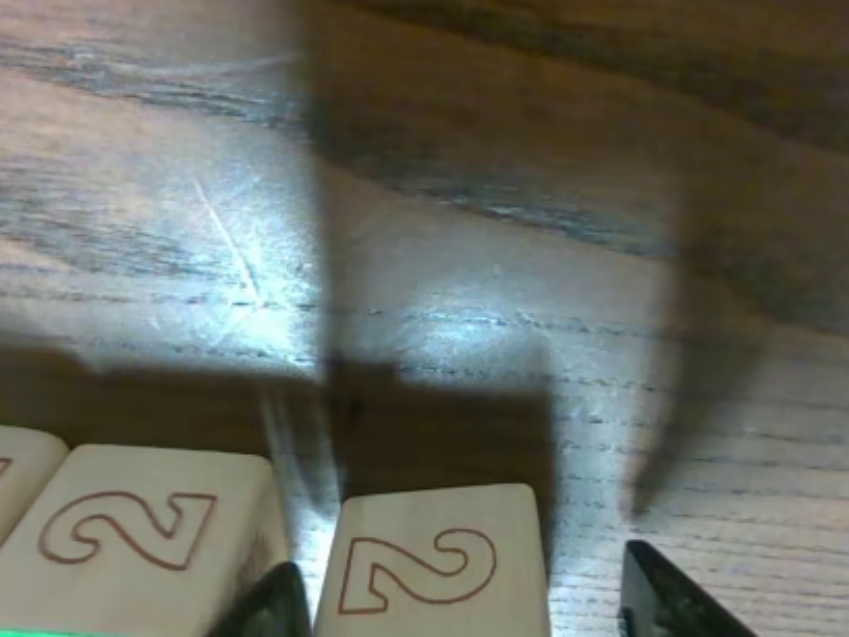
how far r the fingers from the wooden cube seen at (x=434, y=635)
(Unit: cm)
Roughly 1.7 cm
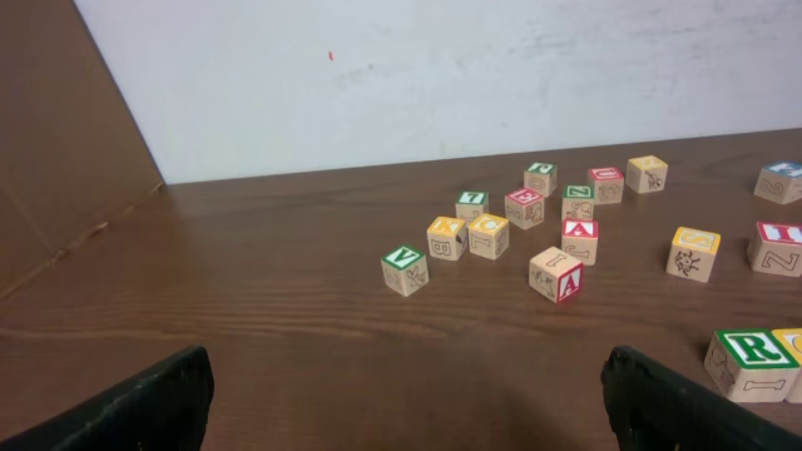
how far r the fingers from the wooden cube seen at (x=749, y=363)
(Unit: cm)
Roughly 24.1 cm
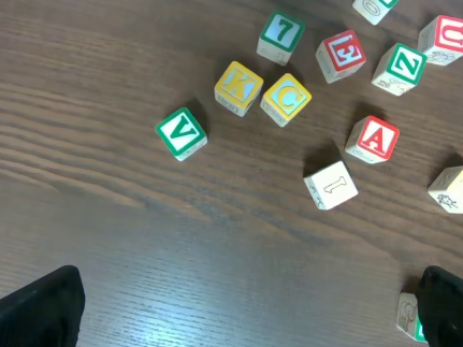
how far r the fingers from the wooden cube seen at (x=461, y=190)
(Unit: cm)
Roughly 26.0 cm
